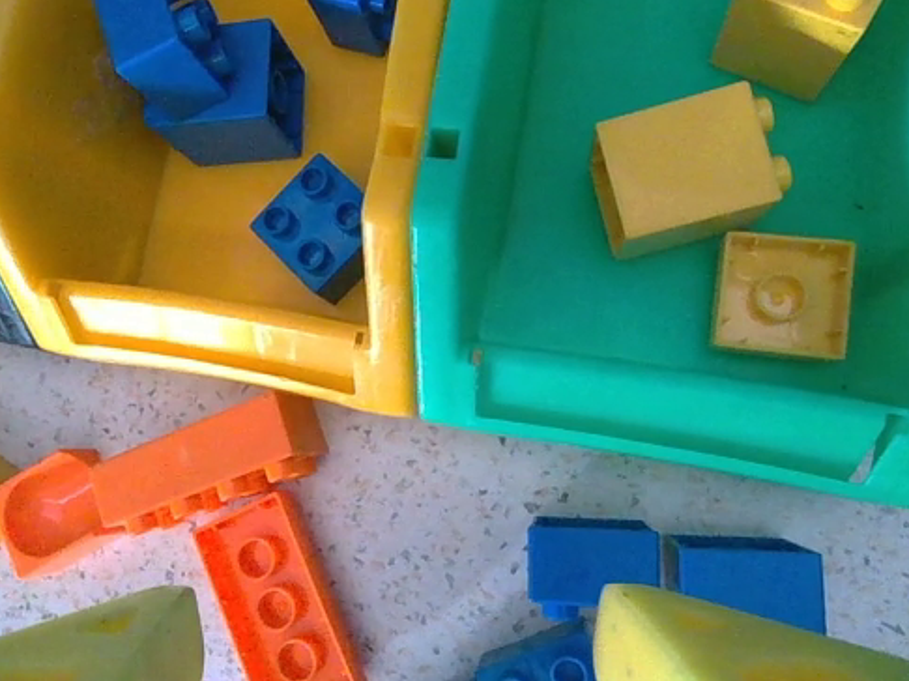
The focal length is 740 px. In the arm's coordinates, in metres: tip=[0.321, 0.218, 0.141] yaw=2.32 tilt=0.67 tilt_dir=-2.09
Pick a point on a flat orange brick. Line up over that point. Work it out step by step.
Flat orange brick: at (279, 607)
Spot straight below the gripper: (497, 543)
Gap right in the image ≈ -0.065 m
Gap up in the image ≈ -0.019 m
Image right, in the arm's axes = (cos(yaw), sin(yaw)) = (cos(2.32), sin(2.32)) = (-0.681, 0.732)
Image up, in the arm's axes = (-sin(yaw), cos(yaw)) = (-0.732, -0.681)
Move = gap right × image right + gap up × image up = -0.065 × (-0.681, 0.732) + (-0.019) × (-0.732, -0.681) = (0.058, -0.035) m
New position = tip + move = (0.321, 0.218) + (0.058, -0.035) = (0.379, 0.183) m
Distance to move = √(0.058² + (-0.035)²) = 0.068 m
Already lined up (within 0.02 m)? 0.068 ≥ 0.02, so no
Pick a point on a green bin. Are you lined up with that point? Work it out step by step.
Green bin: at (629, 391)
Spot straight below the gripper: (497, 543)
Gap right in the image ≈ 0.036 m
Gap up in the image ≈ 0.039 m
Image right, in the arm's axes = (cos(yaw), sin(yaw)) = (cos(2.32), sin(2.32)) = (-0.681, 0.732)
Image up, in the arm's axes = (-sin(yaw), cos(yaw)) = (-0.732, -0.681)
Move = gap right × image right + gap up × image up = 0.036 × (-0.681, 0.732) + 0.039 × (-0.732, -0.681) = (-0.053, 0.000) m
New position = tip + move = (0.321, 0.218) + (-0.053, 0.000) = (0.268, 0.218) m
Distance to move = √((-0.053)² + 0.000²) = 0.053 m
Lined up (within 0.02 m)? 0.053 ≥ 0.02, so no
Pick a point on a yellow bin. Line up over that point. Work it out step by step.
Yellow bin: at (204, 328)
Spot straight below the gripper: (497, 543)
Gap right in the image ≈ -0.074 m
Gap up in the image ≈ 0.060 m
Image right, in the arm's axes = (cos(yaw), sin(yaw)) = (cos(2.32), sin(2.32)) = (-0.681, 0.732)
Image up, in the arm's axes = (-sin(yaw), cos(yaw)) = (-0.732, -0.681)
Move = gap right × image right + gap up × image up = -0.074 × (-0.681, 0.732) + 0.060 × (-0.732, -0.681) = (0.006, -0.095) m
New position = tip + move = (0.321, 0.218) + (0.006, -0.095) = (0.327, 0.123) m
Distance to move = √(0.006² + (-0.095)²) = 0.095 m
Already lined up (within 0.02 m)? 0.095 ≥ 0.02, so no
